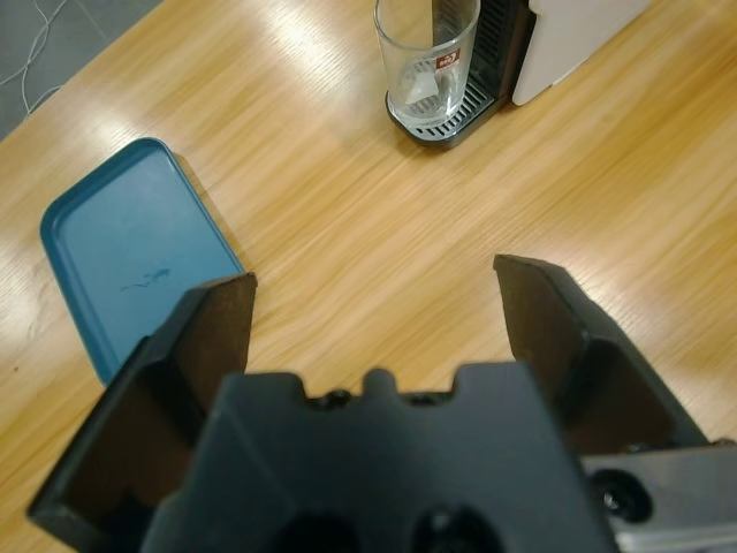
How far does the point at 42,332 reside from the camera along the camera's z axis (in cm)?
35.4

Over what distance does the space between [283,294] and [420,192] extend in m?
0.162

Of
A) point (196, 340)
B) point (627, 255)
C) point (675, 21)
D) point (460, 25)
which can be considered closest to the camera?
point (196, 340)

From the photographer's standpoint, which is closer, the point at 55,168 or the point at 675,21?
the point at 675,21

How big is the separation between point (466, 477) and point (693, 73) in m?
0.455

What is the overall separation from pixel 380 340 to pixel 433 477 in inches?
10.32

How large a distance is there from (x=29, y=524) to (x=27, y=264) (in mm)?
272

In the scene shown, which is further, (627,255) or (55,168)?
(55,168)

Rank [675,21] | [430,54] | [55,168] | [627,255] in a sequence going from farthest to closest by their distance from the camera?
[55,168] → [675,21] → [627,255] → [430,54]

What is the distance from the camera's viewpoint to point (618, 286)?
285 millimetres

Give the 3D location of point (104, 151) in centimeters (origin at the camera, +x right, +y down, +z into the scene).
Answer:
(-31.0, -16.8, 38.5)

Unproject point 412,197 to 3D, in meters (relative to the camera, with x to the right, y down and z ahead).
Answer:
(0.035, -0.096, 0.324)

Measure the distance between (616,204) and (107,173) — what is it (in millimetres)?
513

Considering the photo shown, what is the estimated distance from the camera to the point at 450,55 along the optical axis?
0.231 metres

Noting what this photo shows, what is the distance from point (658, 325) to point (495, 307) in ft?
0.418

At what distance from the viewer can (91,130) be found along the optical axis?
0.393 m

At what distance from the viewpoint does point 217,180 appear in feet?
1.174

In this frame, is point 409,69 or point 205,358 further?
point 409,69

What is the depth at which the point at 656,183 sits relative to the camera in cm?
29.5

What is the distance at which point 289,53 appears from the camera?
1.226 ft

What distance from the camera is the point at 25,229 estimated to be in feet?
1.250

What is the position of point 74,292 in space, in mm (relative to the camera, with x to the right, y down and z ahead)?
(-315, -7, 353)

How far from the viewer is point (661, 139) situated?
0.301 metres
